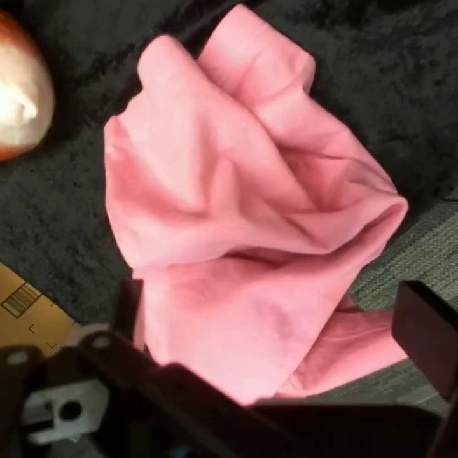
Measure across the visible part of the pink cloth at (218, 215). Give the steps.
Real span ≈ 12.5 cm
Edges: (118, 245), (381, 169)
Span in pixels = sqrt((381 - 118)^2 + (245 - 169)^2) = 274 px
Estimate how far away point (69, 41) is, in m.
0.25
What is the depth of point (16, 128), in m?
0.23
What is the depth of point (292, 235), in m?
0.19
